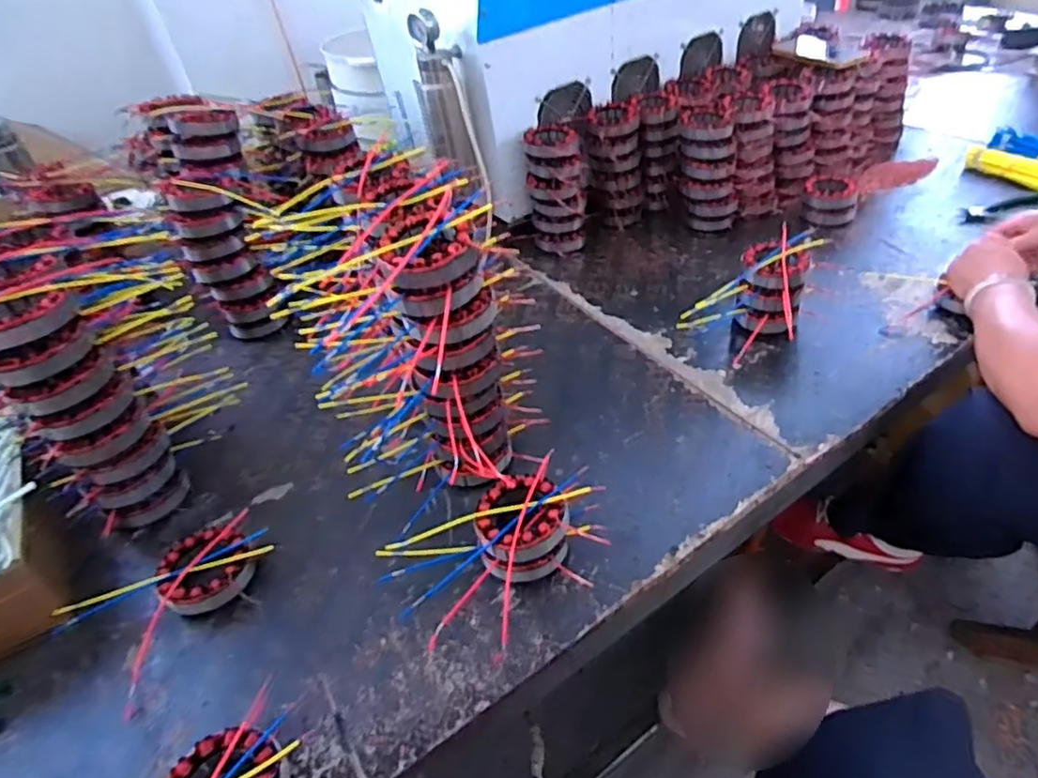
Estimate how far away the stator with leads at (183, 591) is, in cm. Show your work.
Opposite edges: (248, 508), (126, 718)
Physical span ~ 24.0 cm
Span in pixels = sqrt((248 - 126)**2 + (718 - 508)**2) = 243 px
Focal length ~ 640 px
Depth = focal length * physical span / span in pixels = 640 * 24.0 / 243 = 63.2 cm
